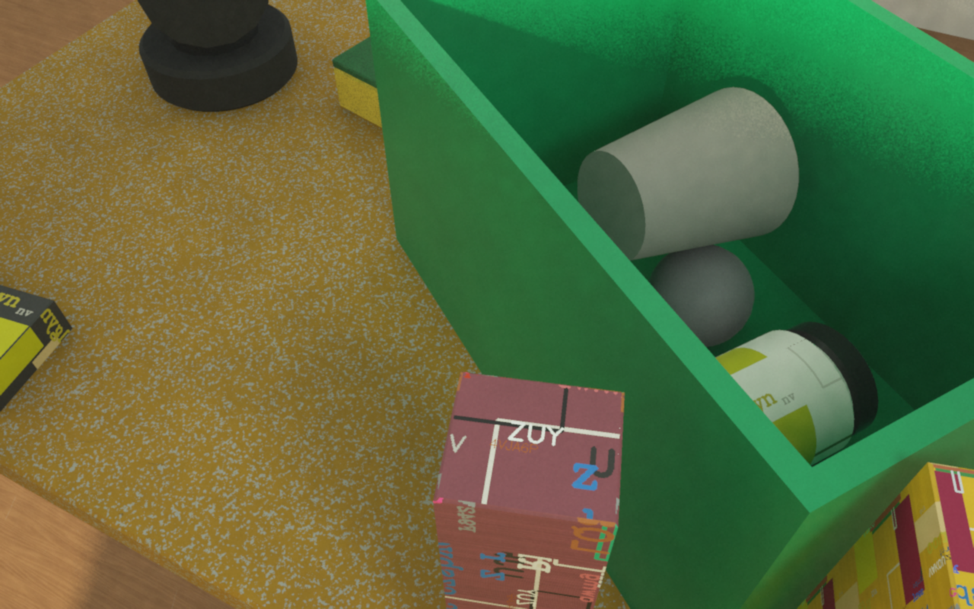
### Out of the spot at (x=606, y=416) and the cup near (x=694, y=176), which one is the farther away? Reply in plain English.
Farther: the cup near (x=694, y=176)

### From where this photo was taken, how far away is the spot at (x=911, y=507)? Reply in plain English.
Roughly 19.8 cm from the viewpoint.

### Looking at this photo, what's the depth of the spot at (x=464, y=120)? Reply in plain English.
The depth is 31.1 cm.

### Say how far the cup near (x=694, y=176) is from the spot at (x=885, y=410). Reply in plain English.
It comes to 16.7 cm.

